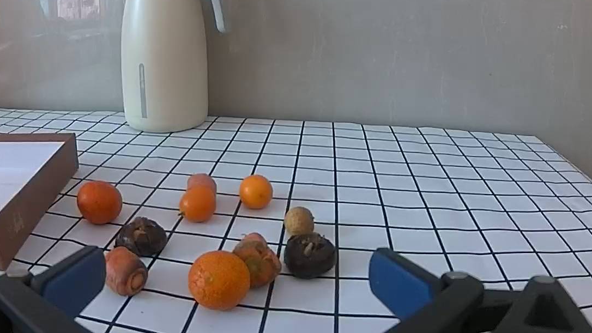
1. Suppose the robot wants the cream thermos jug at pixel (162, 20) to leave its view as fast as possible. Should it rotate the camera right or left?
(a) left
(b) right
(b)
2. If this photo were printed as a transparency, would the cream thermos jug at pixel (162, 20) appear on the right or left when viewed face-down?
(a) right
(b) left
(a)
